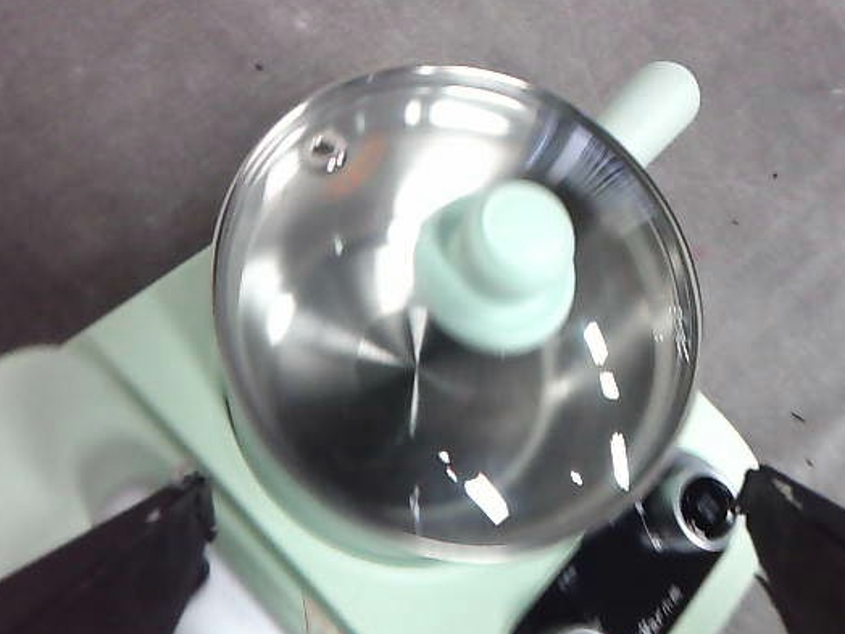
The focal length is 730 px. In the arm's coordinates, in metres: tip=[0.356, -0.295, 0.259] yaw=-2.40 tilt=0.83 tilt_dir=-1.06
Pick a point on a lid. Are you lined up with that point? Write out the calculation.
Lid: pixel (455, 302)
Where the gripper would land if lowered straight down: (408, 556)
Gap right in the picture ≈ 0.006 m
Gap up in the picture ≈ 0.063 m
Picture right, in the arm's axes = (cos(yaw), sin(yaw)) = (cos(-2.40), sin(-2.40)) = (-0.737, -0.675)
Picture up, in the arm's axes = (-sin(yaw), cos(yaw)) = (0.675, -0.737)
Move = gap right × picture right + gap up × picture up = 0.006 × (-0.737, -0.675) + 0.063 × (0.675, -0.737) = (0.038, -0.050) m
Target = tip + move = (0.356, -0.295) + (0.038, -0.050) = (0.394, -0.345) m
Length of the move = √(0.038² + (-0.050)²) = 0.063 m
Lined up (within 0.02 m)? 0.063 ≥ 0.02, so no
